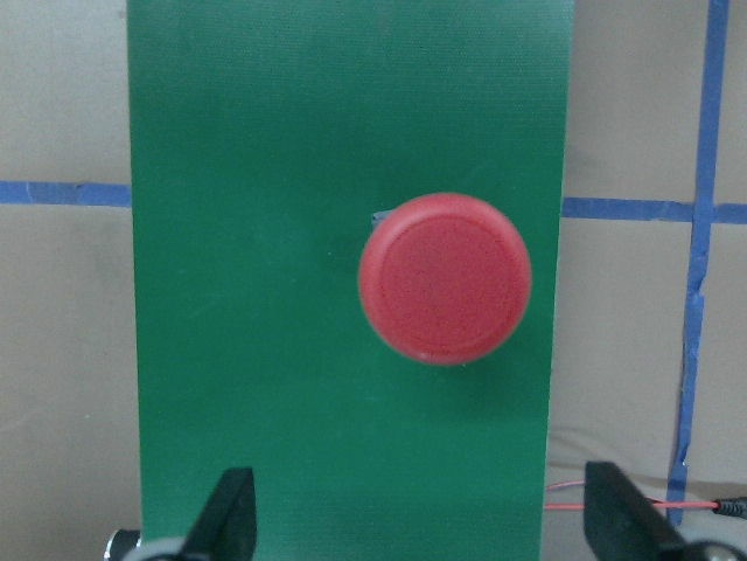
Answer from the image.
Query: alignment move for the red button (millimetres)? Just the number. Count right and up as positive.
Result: (7, 59)
